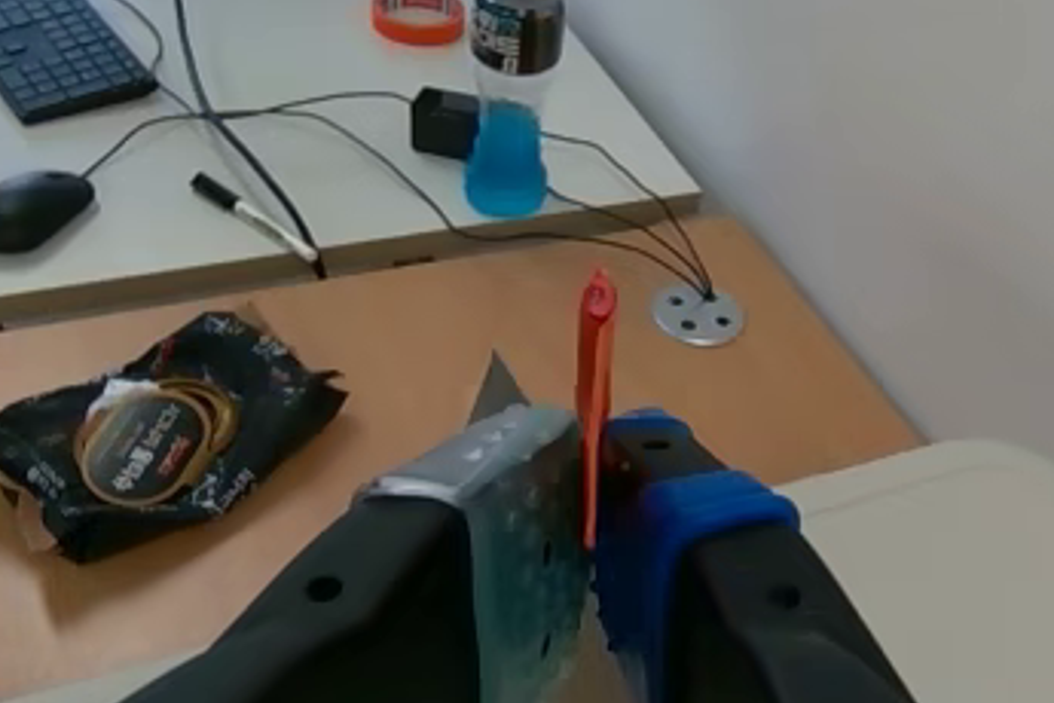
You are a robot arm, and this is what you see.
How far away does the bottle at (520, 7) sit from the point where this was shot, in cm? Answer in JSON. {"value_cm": 86.9}
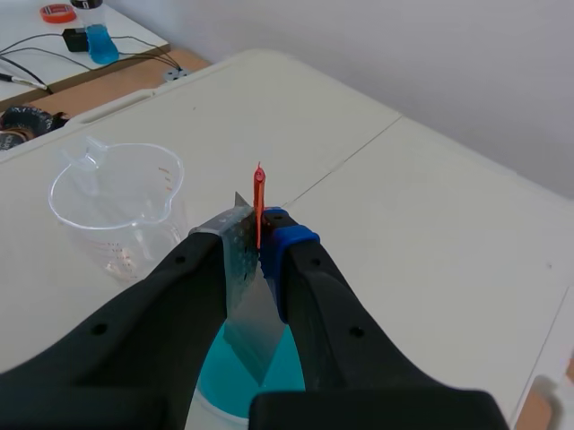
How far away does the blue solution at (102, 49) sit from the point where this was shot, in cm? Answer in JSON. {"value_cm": 88.7}
